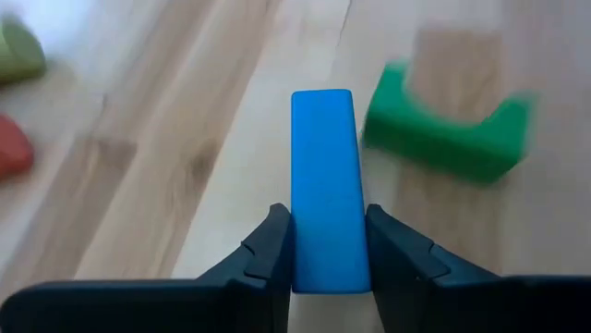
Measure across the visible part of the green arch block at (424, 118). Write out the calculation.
Actual span ≈ 6.0 cm
Opposite edges: (369, 106), (525, 142)
Span in the image = √((525 - 369)² + (142 - 106)²) = 160 px
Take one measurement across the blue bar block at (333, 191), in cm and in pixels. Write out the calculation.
Actual span ≈ 2.4 cm
Opposite edges: (291, 192), (361, 191)
Span in the image = √((361 - 291)² + (192 - 191)²) = 70 px
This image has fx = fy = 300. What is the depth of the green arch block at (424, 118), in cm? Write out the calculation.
Distance = focal length · actual span / span in the image = 300 · 6.0 / 160 = 11.2 cm
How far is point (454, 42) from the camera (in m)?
0.173
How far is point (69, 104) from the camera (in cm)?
17.2
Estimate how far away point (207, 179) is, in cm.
14.6
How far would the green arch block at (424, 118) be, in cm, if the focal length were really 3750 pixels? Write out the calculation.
Distance = focal length · actual span / span in the image = 3750 · 6.0 / 160 = 140.6 cm
